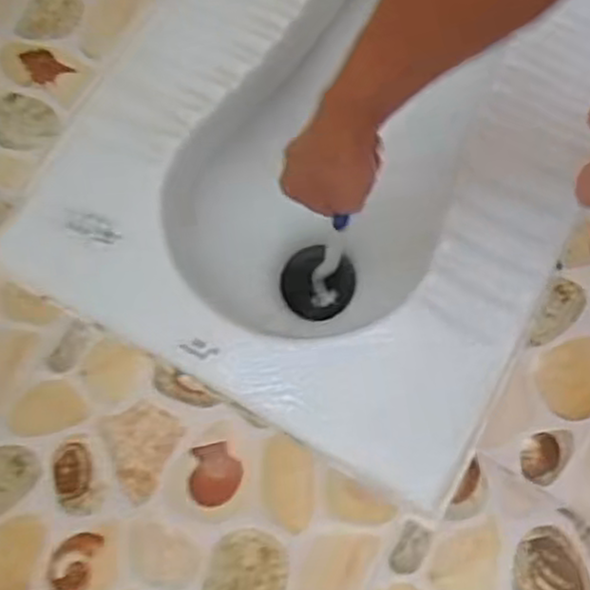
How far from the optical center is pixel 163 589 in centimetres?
56.7

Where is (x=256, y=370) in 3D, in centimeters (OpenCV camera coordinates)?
(-2.6, 5.3, 58.4)

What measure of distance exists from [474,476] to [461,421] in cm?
3.9

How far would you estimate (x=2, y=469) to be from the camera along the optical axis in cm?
60.5

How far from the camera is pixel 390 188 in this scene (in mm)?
704

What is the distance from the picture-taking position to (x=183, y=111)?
2.109ft

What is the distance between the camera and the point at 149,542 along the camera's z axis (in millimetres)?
575

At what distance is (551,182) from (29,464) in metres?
0.452

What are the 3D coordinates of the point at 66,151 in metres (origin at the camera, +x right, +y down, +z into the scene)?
(-0.191, -0.127, 0.649)

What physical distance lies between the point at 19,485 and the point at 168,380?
127 millimetres

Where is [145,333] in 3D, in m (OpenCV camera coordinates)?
(-0.112, 0.025, 0.608)

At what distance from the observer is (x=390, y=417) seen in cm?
56.3

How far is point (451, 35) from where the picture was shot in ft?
1.234

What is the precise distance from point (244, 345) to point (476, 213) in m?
0.211

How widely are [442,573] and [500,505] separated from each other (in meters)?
0.060

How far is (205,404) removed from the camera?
587mm

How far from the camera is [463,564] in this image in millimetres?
535

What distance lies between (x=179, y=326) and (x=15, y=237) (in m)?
0.161
